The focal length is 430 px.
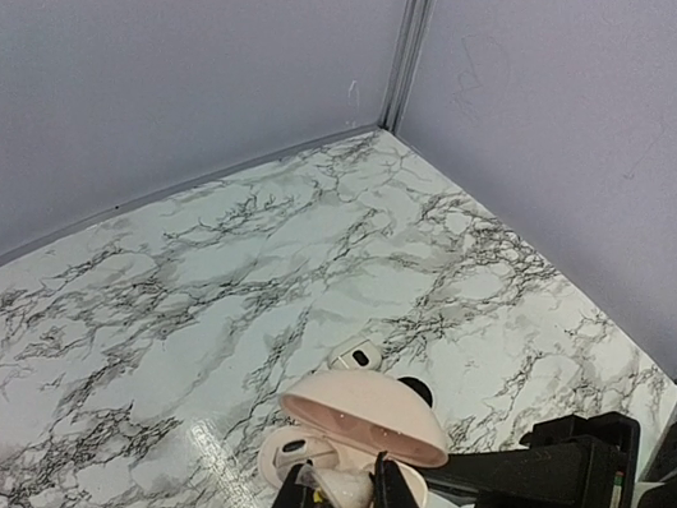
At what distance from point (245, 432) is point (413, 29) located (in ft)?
2.285

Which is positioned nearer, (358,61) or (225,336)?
(225,336)

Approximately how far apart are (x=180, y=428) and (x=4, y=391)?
216 mm

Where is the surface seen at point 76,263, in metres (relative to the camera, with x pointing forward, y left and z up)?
(0.494, 0.344, -0.012)

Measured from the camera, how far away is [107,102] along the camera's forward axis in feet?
1.570

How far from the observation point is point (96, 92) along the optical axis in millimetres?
458

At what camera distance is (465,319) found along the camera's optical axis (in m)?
0.525

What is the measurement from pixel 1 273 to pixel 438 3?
0.808 m

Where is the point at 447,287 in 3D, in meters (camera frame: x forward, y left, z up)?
(0.557, -0.144, -0.045)

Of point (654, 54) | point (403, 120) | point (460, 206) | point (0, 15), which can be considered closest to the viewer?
point (0, 15)

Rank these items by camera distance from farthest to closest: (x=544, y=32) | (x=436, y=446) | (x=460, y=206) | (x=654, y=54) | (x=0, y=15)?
(x=460, y=206) → (x=544, y=32) → (x=654, y=54) → (x=0, y=15) → (x=436, y=446)

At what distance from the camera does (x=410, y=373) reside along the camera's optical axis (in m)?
0.463

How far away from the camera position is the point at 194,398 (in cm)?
40.7

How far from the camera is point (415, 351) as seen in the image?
0.483m

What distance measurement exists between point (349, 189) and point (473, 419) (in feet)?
1.276

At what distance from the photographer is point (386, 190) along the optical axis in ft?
2.233

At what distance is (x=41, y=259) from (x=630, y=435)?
62.7 cm

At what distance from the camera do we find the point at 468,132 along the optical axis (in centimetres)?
73.0

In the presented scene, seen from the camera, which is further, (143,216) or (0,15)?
(143,216)

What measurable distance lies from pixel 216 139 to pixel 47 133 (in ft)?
0.858

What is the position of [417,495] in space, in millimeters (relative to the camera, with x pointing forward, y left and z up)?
(101, -21, -64)

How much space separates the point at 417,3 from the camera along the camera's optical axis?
0.666m
